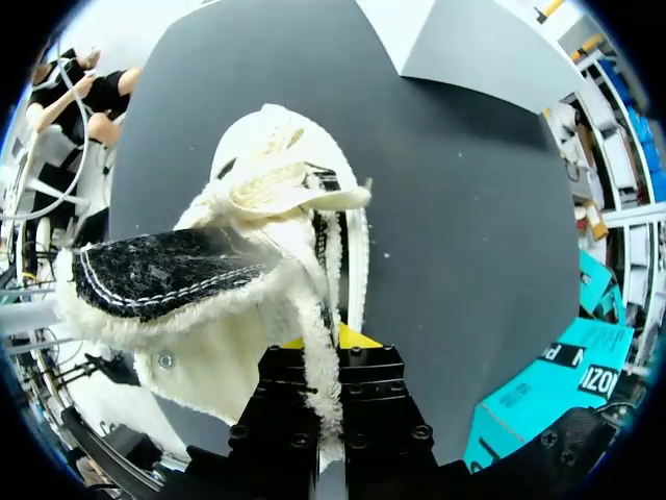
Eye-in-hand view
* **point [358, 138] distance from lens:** 17.5 centimetres
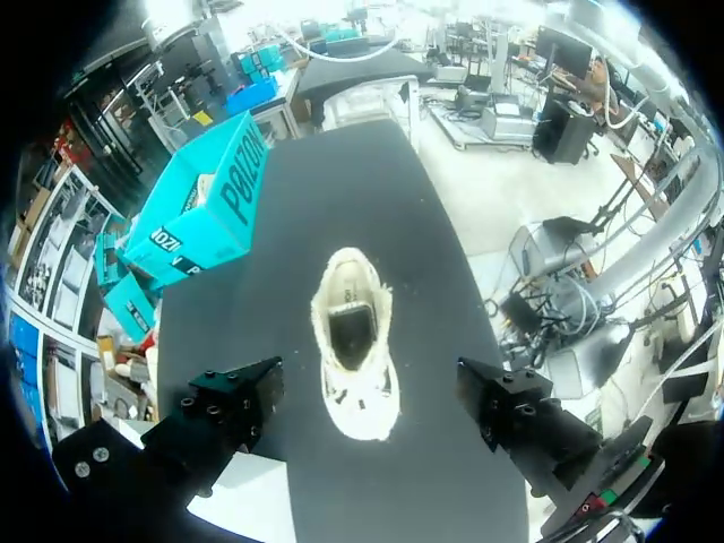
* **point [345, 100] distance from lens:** 214.1 centimetres
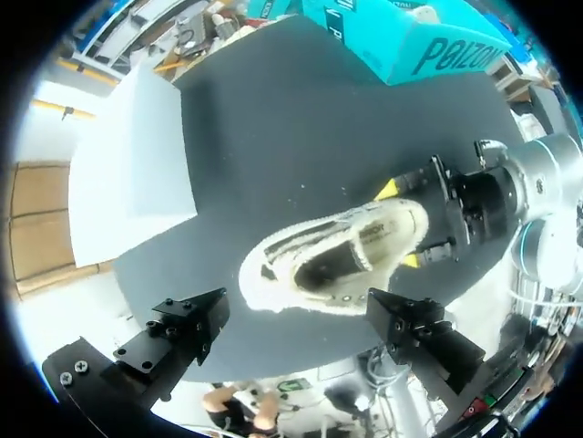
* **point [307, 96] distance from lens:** 25.7 centimetres
